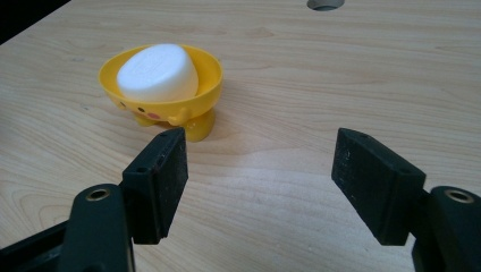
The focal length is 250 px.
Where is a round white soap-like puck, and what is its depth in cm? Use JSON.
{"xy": [158, 78], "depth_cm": 19.1}
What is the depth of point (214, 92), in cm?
18.7
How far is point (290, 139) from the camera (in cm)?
21.0
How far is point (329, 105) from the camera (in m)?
0.225
